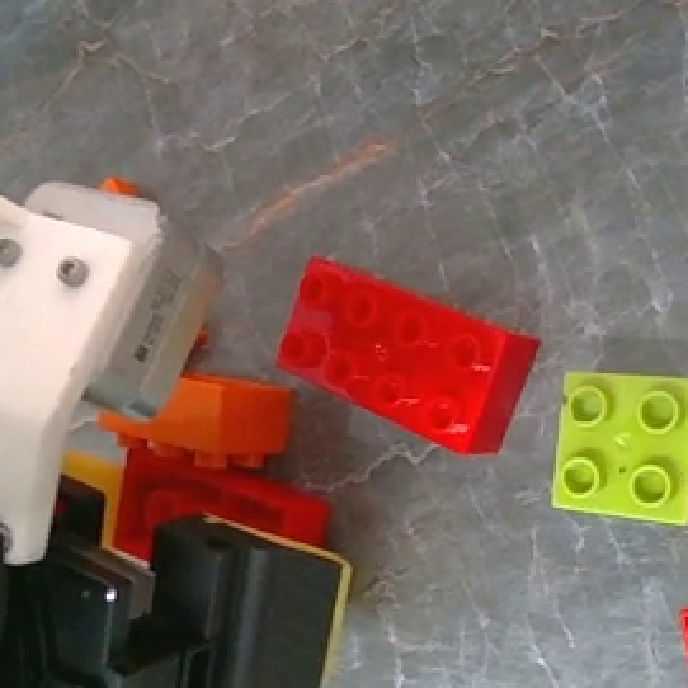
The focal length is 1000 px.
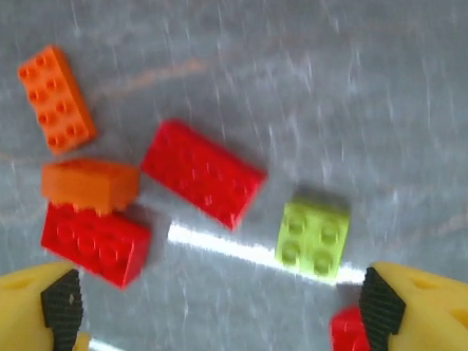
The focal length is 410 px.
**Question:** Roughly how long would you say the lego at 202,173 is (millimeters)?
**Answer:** 63

